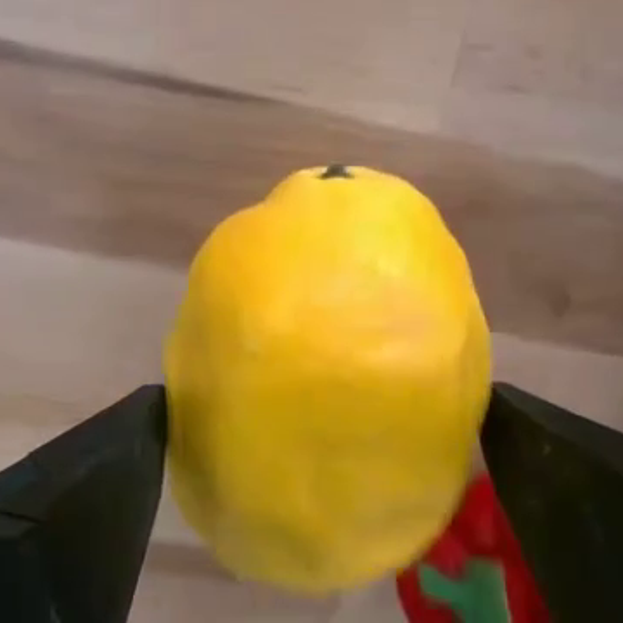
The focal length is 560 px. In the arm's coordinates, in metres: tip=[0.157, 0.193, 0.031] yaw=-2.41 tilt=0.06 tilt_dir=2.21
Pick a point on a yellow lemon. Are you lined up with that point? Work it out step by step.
Yellow lemon: at (324, 372)
Where the gripper would land: (337, 408)
Offset right in the image ≈ -0.004 m
Offset up in the image ≈ 0.017 m
Image right, in the arm's axes = (cos(yaw), sin(yaw)) = (cos(-2.41), sin(-2.41)) = (-0.744, -0.668)
Image up, in the arm's axes = (-sin(yaw), cos(yaw)) = (0.668, -0.744)
Move = offset right × image right + offset up × image up = -0.004 × (-0.744, -0.668) + 0.017 × (0.668, -0.744) = (0.014, -0.010) m
New position = tip + move = (0.157, 0.193) + (0.014, -0.010) = (0.171, 0.183) m
Distance to move = √(0.014² + (-0.010)²) = 0.017 m
Lined up (within 0.02 m)? 0.017 < 0.02, so yes
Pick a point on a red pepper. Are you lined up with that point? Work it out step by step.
Red pepper: at (462, 580)
Where the gripper would land: (337, 408)
Offset right in the image ≈ 0.036 m
Offset up in the image ≈ -0.060 m
Image right, in the arm's axes = (cos(yaw), sin(yaw)) = (cos(-2.41), sin(-2.41)) = (-0.744, -0.668)
Image up, in the arm's axes = (-sin(yaw), cos(yaw)) = (0.668, -0.744)
Move = offset right × image right + offset up × image up = 0.036 × (-0.744, -0.668) + (-0.060) × (0.668, -0.744) = (-0.067, 0.021) m
New position = tip + move = (0.157, 0.193) + (-0.067, 0.021) = (0.090, 0.214) m
Distance to move = √((-0.067)² + 0.021²) = 0.070 m
Lined up (within 0.02 m)? 0.070 ≥ 0.02, so no
